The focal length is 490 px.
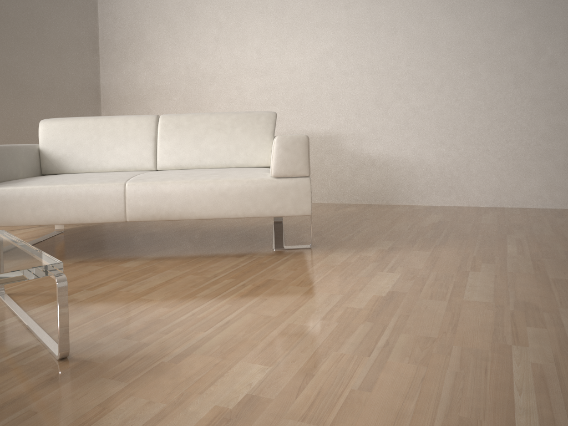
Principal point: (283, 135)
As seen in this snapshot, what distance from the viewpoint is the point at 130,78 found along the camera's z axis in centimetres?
502

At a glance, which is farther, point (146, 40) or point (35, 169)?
point (146, 40)

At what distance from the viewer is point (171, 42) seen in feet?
15.7

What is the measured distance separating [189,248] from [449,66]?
2406mm

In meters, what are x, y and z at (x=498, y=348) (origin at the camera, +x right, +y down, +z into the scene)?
(0.55, 0.55, 1.25)

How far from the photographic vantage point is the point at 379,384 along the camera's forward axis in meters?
1.09

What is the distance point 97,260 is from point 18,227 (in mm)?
1437

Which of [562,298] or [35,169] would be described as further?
[35,169]

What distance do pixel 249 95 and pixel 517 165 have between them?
2291 millimetres

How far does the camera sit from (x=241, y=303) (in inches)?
65.7

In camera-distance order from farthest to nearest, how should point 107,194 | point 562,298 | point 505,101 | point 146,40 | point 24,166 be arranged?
1. point 146,40
2. point 505,101
3. point 24,166
4. point 107,194
5. point 562,298

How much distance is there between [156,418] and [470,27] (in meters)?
3.45

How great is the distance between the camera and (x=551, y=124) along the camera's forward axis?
3.45m

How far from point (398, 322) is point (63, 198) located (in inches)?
64.8

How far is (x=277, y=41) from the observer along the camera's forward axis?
433 centimetres

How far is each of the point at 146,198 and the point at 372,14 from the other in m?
2.52

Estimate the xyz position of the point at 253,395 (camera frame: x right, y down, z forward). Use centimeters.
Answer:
(-7, 57, 106)

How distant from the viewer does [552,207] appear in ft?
11.3

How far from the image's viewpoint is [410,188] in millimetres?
3862

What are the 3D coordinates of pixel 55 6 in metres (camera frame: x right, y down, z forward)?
(-2.21, -1.24, 4.69)

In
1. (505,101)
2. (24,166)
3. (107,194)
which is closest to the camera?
(107,194)

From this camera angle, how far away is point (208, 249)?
99.3 inches

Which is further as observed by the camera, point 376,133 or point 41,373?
point 376,133
